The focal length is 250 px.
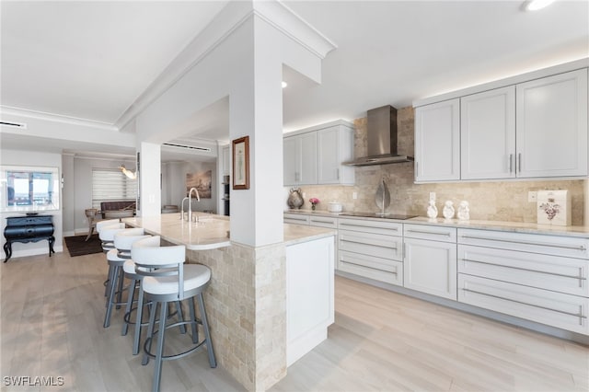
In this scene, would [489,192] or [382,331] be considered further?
[489,192]

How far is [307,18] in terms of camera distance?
5.75ft

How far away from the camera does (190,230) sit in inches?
91.7

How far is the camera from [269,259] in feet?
5.45

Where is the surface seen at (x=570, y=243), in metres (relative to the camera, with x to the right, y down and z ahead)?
(2.42, 0.42, 2.17)

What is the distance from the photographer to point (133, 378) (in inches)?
68.9

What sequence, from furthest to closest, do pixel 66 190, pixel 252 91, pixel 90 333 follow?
pixel 66 190
pixel 90 333
pixel 252 91

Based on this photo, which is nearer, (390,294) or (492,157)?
(492,157)

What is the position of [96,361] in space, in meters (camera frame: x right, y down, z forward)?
(-1.56, 1.30, 1.94)

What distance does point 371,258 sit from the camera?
3455 millimetres

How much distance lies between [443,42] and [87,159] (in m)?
10.1

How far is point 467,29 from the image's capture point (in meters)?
1.92

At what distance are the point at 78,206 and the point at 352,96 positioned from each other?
926 cm

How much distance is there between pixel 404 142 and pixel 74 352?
444 cm

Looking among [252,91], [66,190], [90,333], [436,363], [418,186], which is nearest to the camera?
[252,91]

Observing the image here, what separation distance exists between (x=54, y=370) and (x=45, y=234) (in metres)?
4.76

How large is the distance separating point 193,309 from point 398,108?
12.4 feet

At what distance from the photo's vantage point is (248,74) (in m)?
1.64

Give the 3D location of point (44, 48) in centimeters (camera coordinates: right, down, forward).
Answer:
(-217, -128, 214)

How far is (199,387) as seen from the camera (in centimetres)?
167

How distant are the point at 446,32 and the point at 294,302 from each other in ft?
7.98

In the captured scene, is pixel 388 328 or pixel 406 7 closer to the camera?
pixel 406 7

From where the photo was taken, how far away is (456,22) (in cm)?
183
